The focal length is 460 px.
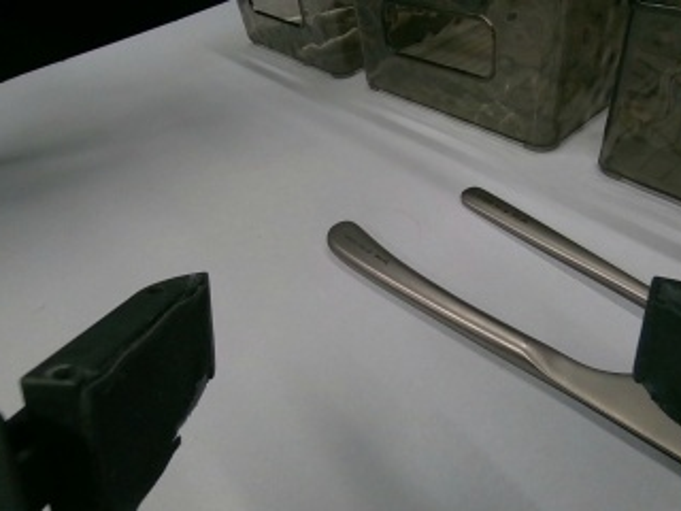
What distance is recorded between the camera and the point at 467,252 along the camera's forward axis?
0.638ft

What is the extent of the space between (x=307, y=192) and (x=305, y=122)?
78 mm

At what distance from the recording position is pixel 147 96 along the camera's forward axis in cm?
39.3

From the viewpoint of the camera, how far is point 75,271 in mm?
245

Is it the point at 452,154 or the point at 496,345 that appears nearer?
the point at 496,345

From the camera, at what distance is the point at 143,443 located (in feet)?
0.21

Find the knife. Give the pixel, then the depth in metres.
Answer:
(477, 320), 0.166 metres

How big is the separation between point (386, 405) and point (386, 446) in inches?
0.54

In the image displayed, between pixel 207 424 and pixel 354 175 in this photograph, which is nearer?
pixel 207 424

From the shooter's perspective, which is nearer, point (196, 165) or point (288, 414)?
point (288, 414)

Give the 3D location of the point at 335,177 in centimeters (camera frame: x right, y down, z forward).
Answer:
(-0.2, -4.3, 25.5)

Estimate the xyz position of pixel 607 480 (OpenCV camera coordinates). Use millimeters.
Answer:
(75, 63, 123)

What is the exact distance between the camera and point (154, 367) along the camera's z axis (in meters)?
0.07

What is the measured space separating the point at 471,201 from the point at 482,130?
0.212ft

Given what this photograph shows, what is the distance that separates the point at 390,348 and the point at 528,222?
8.4 cm

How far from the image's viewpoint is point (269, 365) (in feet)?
0.58

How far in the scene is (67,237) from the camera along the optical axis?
270mm

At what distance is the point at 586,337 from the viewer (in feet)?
0.51

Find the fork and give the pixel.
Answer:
(554, 243)
